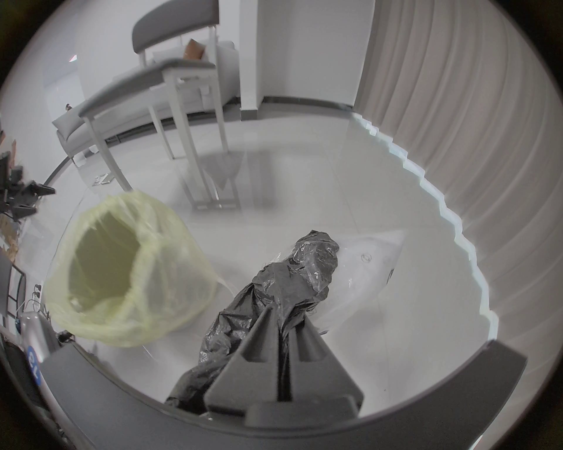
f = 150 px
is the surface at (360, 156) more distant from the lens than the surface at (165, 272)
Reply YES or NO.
YES
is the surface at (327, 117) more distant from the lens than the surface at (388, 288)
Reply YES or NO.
YES
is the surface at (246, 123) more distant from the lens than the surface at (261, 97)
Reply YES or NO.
NO
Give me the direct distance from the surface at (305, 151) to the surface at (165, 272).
824 millimeters
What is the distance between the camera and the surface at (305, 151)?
777 millimeters
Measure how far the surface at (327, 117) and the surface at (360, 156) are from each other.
813 millimeters
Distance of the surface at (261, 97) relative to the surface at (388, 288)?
1867 millimeters
